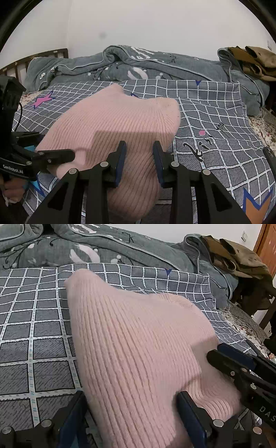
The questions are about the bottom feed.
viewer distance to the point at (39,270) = 292mm.
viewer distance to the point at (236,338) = 365mm.
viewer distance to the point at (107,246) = 390mm.
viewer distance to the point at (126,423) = 77mm.
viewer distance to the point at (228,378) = 136mm.
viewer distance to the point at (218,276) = 555mm.
